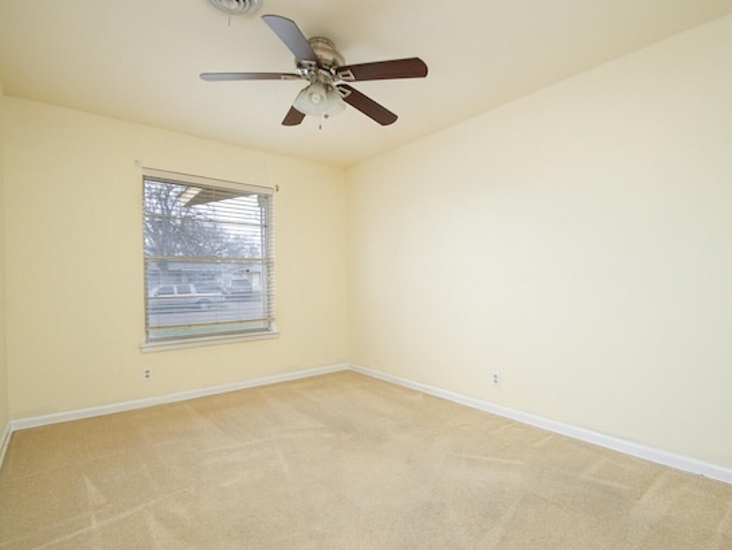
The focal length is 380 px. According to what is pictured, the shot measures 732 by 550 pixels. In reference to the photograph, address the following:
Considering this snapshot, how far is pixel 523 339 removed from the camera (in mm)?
3124

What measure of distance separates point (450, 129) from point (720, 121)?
2061 mm

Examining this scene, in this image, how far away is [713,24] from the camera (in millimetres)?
2149

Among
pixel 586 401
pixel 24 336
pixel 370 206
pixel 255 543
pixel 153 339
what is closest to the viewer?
pixel 255 543

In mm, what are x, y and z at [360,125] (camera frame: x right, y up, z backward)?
(-44, 1416, -3667)

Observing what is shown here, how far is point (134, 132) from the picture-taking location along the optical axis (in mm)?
3679

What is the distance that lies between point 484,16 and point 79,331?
12.9 ft

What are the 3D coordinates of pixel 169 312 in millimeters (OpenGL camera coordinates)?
(-1953, -377, -3911)

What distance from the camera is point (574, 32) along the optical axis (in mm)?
2289

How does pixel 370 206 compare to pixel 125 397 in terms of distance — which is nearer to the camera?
pixel 125 397

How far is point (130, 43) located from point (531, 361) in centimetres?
357

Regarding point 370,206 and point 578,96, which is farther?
point 370,206

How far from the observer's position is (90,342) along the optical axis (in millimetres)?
3474

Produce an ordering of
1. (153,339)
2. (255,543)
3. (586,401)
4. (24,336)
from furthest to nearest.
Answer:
(153,339) → (24,336) → (586,401) → (255,543)

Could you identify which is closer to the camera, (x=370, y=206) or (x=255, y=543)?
(x=255, y=543)

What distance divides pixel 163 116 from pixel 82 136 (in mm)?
693

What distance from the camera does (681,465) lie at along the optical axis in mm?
2264

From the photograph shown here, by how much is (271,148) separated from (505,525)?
401cm

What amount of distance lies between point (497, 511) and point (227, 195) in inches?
150

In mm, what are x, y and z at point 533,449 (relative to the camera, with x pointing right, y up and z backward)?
(1166, -1209, -2610)

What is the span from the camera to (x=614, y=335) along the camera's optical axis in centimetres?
258

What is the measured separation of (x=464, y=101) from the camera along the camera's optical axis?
317cm

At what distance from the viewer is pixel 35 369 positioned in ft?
10.6
